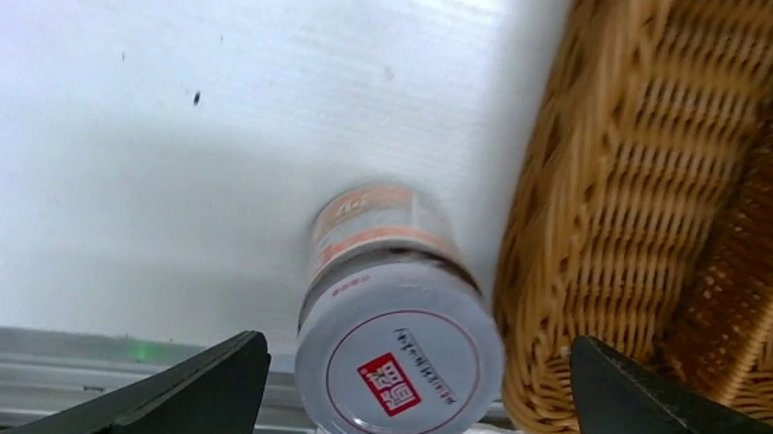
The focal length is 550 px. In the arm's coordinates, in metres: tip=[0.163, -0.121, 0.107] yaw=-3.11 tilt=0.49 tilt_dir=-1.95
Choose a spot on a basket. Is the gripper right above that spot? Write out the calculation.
Basket: pixel (716, 106)
Where the gripper would land: (413, 341)
Error right in the picture ≈ 0.144 m
Error up in the picture ≈ 0.050 m
Picture right, in the arm's axes = (cos(yaw), sin(yaw)) = (cos(-3.11), sin(-3.11)) = (-1.000, -0.032)
Picture up, in the arm's axes = (-sin(yaw), cos(yaw)) = (0.032, -1.000)
Move = error right × picture right + error up × picture up = 0.144 × (-1.000, -0.032) + 0.050 × (0.032, -1.000) = (-0.142, -0.055) m
Target = tip + move = (0.163, -0.121) + (-0.142, -0.055) = (0.021, -0.176) m
Length of the move = √((-0.142)² + (-0.055)²) = 0.152 m
Lined up (within 0.02 m)? 0.152 ≥ 0.02, so no
